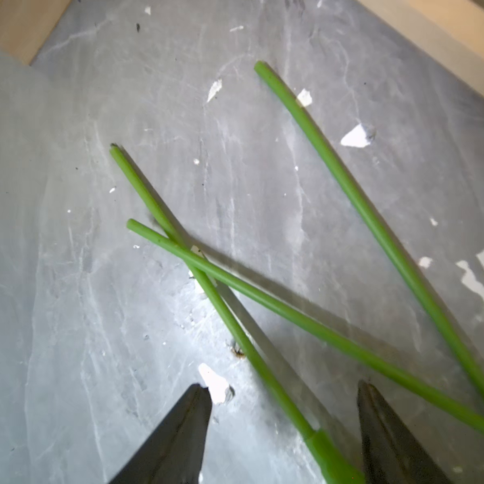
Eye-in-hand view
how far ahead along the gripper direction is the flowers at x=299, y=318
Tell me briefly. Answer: 2.3 cm along the approach axis.
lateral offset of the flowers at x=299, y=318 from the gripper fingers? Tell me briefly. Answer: It comes to 0.9 cm right.
